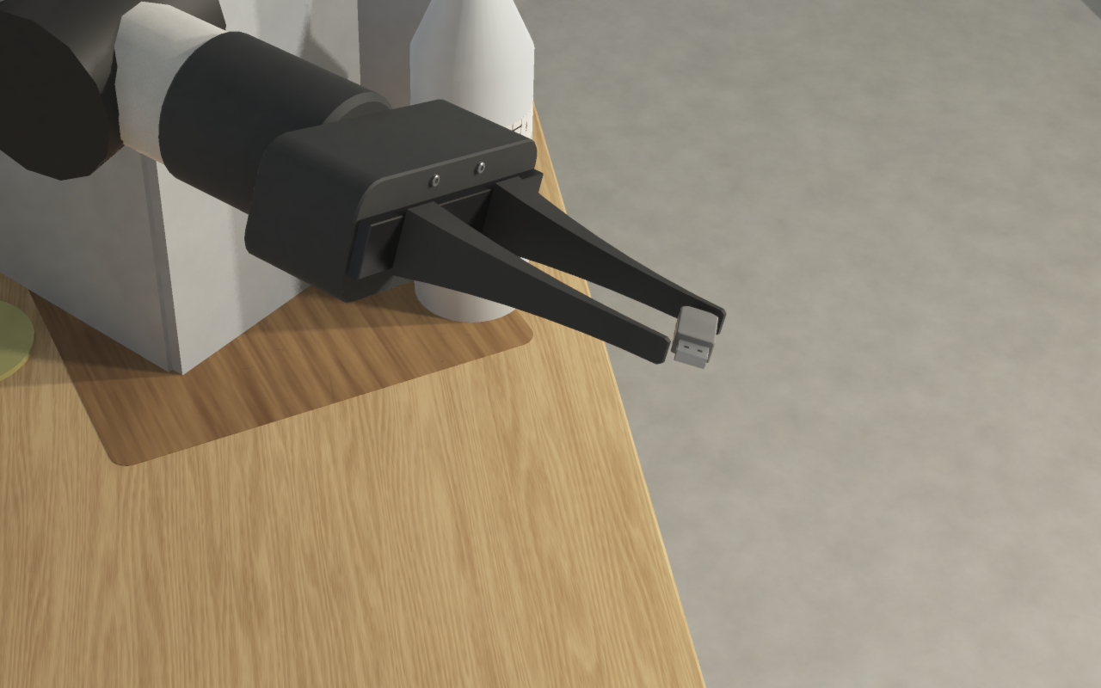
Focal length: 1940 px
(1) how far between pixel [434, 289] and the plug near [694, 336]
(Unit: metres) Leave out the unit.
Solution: 0.54
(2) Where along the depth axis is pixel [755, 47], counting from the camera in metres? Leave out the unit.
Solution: 3.23
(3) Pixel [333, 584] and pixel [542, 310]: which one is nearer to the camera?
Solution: pixel [542, 310]
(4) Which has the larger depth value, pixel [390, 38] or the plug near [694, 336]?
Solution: pixel [390, 38]
